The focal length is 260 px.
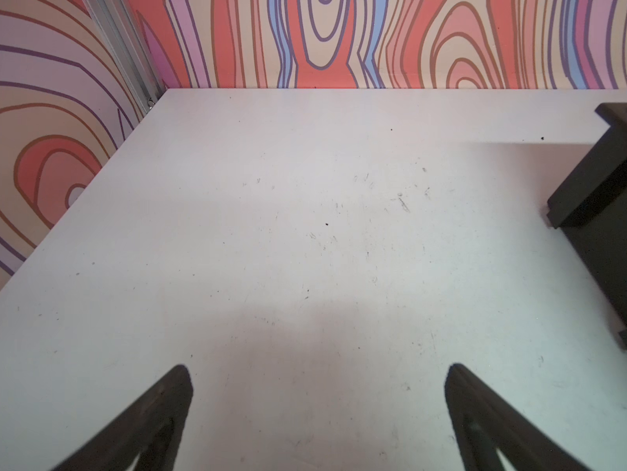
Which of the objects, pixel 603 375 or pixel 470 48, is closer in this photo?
pixel 603 375

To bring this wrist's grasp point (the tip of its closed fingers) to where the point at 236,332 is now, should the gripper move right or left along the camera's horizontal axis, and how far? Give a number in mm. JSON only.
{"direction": "left", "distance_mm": 51}

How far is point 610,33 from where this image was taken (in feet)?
1.072

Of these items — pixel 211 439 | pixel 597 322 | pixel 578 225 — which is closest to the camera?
pixel 211 439

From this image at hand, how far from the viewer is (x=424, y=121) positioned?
31.0 centimetres

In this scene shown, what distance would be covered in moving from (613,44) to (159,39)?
61.7 centimetres

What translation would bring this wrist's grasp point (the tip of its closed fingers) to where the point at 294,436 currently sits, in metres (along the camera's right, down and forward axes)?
(-0.011, 0.049, 0.046)

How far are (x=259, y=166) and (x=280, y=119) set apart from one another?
0.088m

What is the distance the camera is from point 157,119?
334 millimetres

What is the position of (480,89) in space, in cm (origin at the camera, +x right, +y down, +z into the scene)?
(24.9, -20.4, 38.4)

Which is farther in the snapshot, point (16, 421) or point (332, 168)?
point (332, 168)

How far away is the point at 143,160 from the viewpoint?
0.286 m

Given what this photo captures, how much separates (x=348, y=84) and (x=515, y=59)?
232 millimetres

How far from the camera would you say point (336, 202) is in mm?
238

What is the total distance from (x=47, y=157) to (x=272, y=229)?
10.68 inches

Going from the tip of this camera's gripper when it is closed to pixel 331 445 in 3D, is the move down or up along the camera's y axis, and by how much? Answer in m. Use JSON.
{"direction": "down", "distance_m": 0.052}

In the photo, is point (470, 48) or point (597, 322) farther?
point (470, 48)

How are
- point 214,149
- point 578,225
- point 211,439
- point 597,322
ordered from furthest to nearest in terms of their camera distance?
point 214,149 > point 578,225 > point 597,322 > point 211,439

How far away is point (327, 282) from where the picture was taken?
19.1 cm

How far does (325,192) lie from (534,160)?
21.5 cm

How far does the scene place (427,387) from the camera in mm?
150

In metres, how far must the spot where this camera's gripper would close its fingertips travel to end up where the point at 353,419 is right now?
0.068

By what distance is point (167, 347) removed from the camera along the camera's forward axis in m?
0.170

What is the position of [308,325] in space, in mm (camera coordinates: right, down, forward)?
(-3, 55, 174)

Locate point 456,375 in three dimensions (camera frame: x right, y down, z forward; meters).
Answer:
(0.049, 0.045, 0.089)

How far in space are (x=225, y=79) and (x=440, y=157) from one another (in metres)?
0.336

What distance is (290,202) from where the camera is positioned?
0.789 feet
